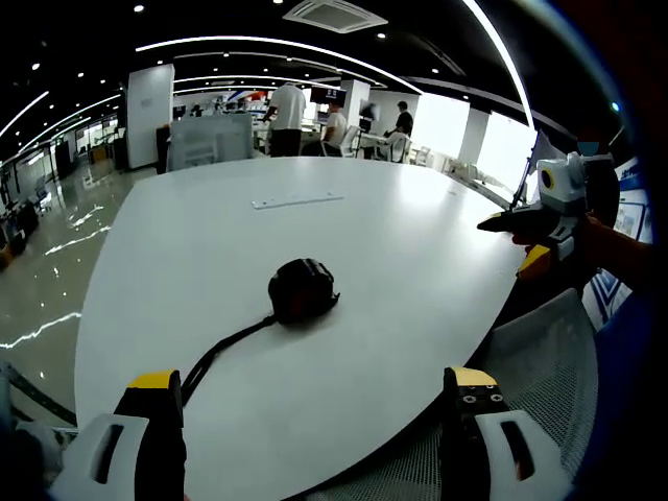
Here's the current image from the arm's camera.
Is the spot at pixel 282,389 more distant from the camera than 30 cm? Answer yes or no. no
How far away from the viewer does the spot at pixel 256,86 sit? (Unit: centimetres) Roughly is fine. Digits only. 465
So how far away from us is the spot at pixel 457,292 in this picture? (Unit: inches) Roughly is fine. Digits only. 15
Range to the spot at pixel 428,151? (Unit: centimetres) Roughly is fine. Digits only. 433
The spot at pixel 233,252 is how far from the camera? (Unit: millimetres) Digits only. 395
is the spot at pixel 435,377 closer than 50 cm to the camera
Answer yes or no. yes
